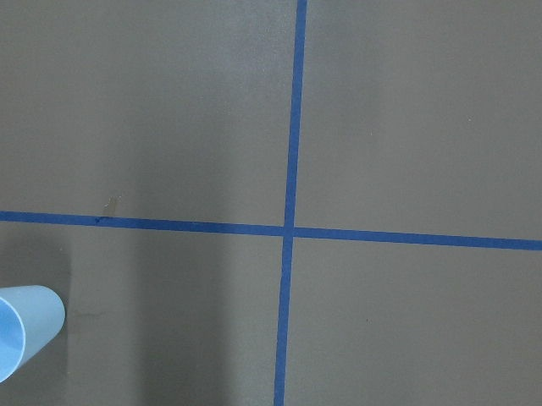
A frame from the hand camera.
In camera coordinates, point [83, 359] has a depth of 38.9 centimeters.
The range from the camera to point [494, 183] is 39.6 centimeters.
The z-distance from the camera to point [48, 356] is 38.9 centimeters.
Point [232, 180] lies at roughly 39.4 centimeters from the camera.
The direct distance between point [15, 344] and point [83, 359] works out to 6.4 centimeters.
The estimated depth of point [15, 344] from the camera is 37.6 centimeters.
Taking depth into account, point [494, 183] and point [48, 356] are 48.2 centimeters apart.
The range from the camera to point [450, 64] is 39.9 centimeters.
